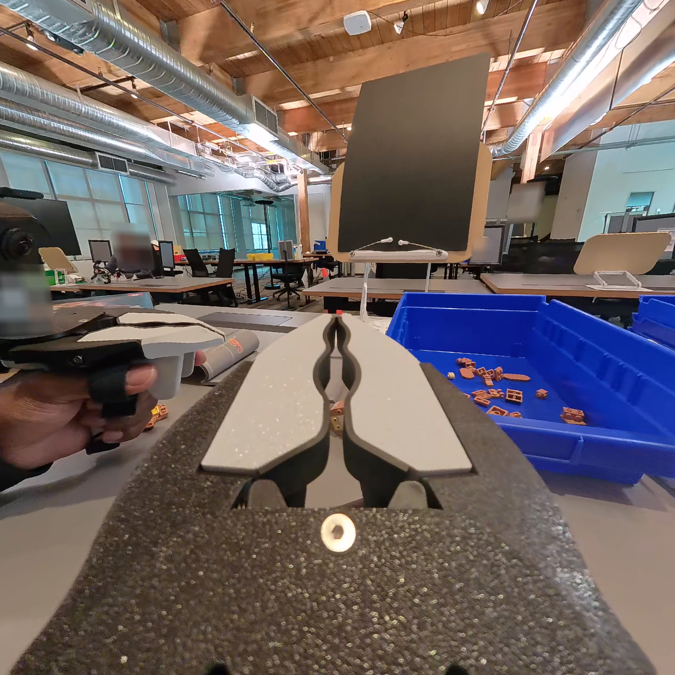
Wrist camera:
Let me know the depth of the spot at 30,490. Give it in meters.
0.230 m, roughly.
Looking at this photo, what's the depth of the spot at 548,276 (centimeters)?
I'd say 200.4 cm.
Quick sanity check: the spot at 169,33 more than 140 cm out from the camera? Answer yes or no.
yes
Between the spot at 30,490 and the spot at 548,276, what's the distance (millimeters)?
roughly 2546 mm
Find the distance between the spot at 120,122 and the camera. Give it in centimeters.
The depth is 445.0 cm.
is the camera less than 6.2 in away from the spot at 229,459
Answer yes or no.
yes
